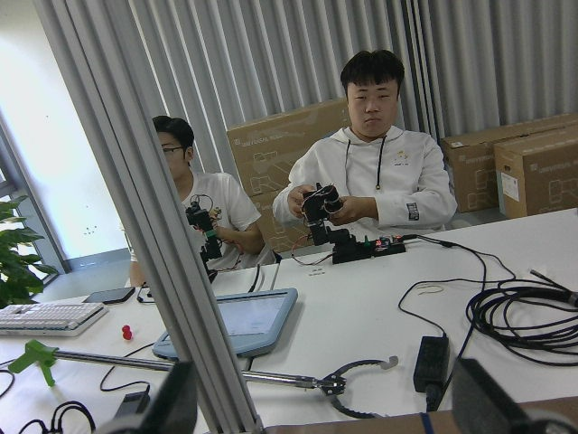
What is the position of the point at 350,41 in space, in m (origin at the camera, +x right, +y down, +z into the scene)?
(0.409, -1.245, 2.999)

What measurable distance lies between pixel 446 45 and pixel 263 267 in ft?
8.301

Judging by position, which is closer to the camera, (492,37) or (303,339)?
(303,339)

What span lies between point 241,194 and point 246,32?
6.328ft

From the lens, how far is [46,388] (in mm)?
914

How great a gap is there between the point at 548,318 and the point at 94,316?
3.609 feet

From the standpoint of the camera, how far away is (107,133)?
42.0cm

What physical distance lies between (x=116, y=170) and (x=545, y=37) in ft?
11.172

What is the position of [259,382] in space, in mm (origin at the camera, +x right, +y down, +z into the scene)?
(-63, 309, 767)

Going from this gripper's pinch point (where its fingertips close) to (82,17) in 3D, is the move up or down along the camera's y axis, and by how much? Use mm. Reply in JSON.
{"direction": "up", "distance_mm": 243}

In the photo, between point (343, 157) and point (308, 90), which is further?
point (308, 90)

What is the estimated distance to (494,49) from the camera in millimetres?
2991

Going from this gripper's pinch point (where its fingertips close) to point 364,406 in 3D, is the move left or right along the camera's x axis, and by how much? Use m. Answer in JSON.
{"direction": "right", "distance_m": 0.101}

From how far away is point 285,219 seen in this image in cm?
160.1

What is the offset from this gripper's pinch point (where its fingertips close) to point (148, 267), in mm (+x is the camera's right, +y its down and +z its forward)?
(-173, -1, 306)

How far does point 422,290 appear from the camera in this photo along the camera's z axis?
919mm

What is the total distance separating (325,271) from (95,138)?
777 mm

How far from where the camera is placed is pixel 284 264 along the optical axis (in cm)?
120.9

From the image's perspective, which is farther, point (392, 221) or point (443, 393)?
point (392, 221)

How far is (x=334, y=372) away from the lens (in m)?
0.729

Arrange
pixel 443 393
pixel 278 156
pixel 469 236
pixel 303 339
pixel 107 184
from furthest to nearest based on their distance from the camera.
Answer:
pixel 278 156 > pixel 469 236 > pixel 303 339 > pixel 443 393 > pixel 107 184

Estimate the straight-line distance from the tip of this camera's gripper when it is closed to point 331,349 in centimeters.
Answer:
68.0

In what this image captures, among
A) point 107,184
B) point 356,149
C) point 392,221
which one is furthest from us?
point 356,149

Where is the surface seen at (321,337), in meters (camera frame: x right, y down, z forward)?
(0.057, 0.249, 0.848)

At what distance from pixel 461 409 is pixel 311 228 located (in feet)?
3.448

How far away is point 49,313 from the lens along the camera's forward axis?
48.45 inches

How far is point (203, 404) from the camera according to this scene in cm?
52.5
